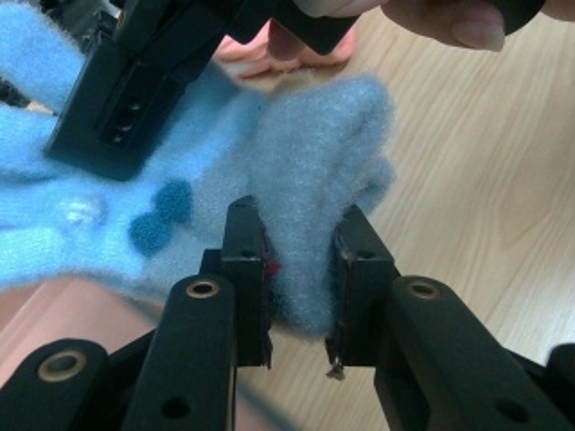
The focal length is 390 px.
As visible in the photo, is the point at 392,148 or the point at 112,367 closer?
the point at 112,367

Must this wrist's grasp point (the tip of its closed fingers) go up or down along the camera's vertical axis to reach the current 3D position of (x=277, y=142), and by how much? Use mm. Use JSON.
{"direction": "up", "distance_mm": 25}

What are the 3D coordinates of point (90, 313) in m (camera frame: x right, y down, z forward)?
(-0.137, 0.068, 0.260)

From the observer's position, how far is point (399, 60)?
0.31 metres

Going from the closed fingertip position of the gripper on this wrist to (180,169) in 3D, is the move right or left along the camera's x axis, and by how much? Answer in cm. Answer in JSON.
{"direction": "left", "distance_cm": 2.9}

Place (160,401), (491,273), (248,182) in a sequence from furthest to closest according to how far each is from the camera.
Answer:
(491,273) > (248,182) > (160,401)

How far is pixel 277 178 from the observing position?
0.09 m

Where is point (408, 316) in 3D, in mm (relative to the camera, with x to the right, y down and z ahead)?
(20, 17, 66)

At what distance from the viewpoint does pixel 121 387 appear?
0.06 meters

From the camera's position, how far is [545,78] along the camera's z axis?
27.4cm

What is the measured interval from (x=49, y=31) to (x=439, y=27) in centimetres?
11.4

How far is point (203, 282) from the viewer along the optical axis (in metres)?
0.07

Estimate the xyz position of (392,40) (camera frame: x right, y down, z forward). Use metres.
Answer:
(0.085, -0.143, 0.326)

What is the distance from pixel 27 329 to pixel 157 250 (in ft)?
0.79

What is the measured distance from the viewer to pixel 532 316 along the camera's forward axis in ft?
0.67

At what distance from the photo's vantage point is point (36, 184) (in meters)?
0.11

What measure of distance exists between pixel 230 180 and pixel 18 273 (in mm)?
68

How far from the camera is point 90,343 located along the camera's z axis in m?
0.06

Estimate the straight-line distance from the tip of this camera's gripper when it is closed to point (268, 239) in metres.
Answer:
0.03

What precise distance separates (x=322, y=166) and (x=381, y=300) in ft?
0.10

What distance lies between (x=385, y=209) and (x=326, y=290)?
0.577ft

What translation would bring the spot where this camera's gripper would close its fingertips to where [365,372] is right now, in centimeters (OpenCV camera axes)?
(4.1, 7.5, 9.5)

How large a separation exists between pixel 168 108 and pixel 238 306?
2.30 inches

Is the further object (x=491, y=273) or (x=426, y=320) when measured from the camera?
(x=491, y=273)

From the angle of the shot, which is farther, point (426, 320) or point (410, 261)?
point (410, 261)

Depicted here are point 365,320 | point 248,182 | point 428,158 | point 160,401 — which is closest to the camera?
point 160,401

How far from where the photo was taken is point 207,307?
0.06m
